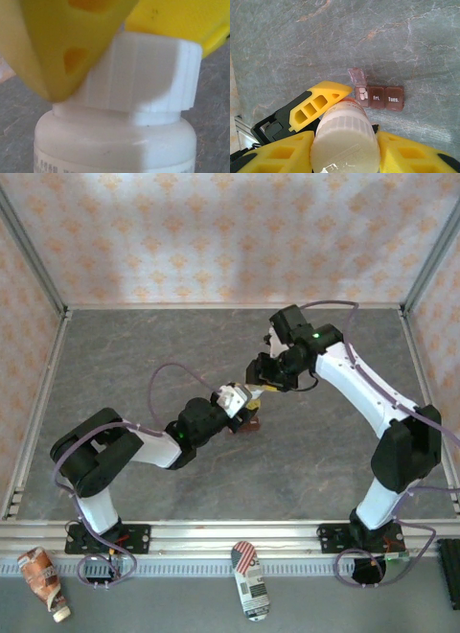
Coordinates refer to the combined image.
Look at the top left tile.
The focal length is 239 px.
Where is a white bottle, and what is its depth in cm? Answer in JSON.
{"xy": [113, 155], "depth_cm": 5.0}
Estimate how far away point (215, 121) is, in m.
0.296
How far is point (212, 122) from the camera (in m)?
0.296
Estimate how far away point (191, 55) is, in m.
0.057
